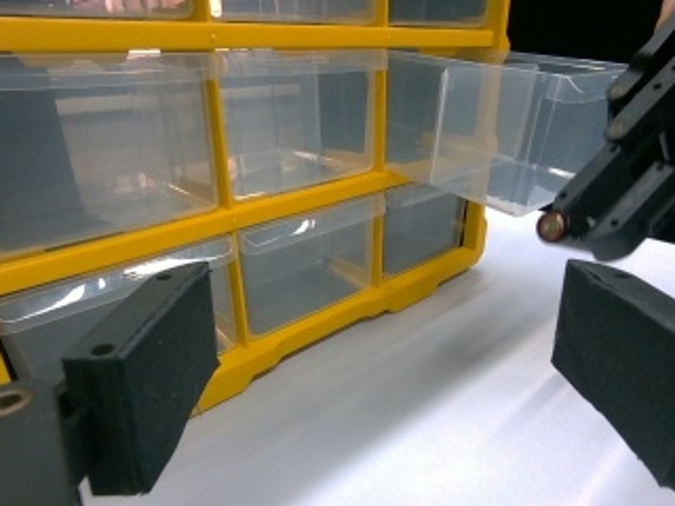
distance camera to the spot at pixel (365, 357) = 32.9 cm.
the spot at pixel (39, 481) distance to camera = 4.7 cm.
more distant: the spot at pixel (408, 420) or the spot at pixel (165, 245) = The spot at pixel (408, 420).
estimated depth of the spot at pixel (488, 125) = 26.0 cm.
